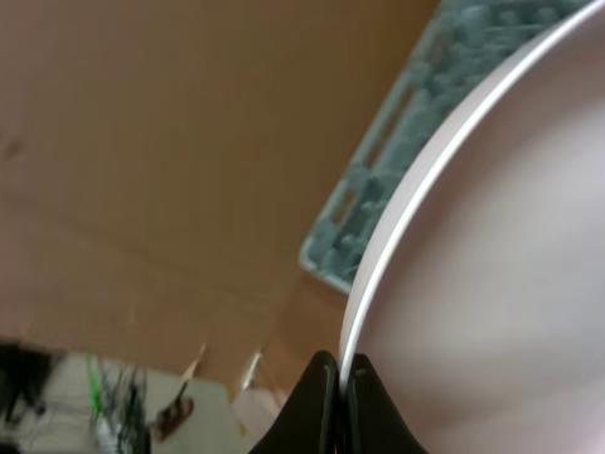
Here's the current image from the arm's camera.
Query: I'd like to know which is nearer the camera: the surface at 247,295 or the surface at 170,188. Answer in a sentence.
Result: That would be the surface at 170,188.
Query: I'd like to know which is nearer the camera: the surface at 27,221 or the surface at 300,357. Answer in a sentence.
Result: That would be the surface at 27,221.
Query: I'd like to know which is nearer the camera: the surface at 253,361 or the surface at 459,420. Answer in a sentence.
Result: That would be the surface at 459,420.
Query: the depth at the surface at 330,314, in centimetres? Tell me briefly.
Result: Looks like 63.7 centimeters.
